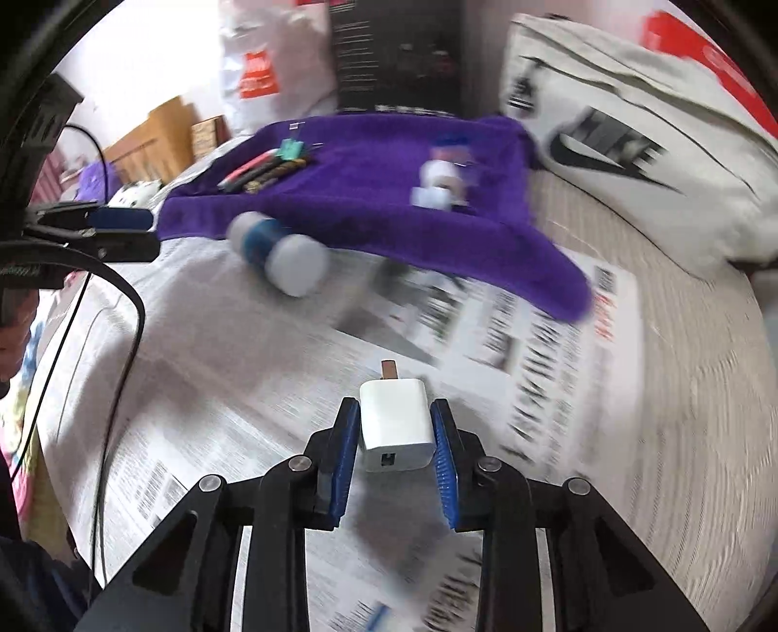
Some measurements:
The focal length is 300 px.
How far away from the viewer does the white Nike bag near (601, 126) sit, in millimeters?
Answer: ~176 millimeters.
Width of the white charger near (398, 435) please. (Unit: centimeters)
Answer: ~2.4 centimeters.
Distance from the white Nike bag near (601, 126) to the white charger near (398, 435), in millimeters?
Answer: ~301 millimeters.
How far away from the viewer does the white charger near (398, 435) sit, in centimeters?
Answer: ~9.7 centimeters.
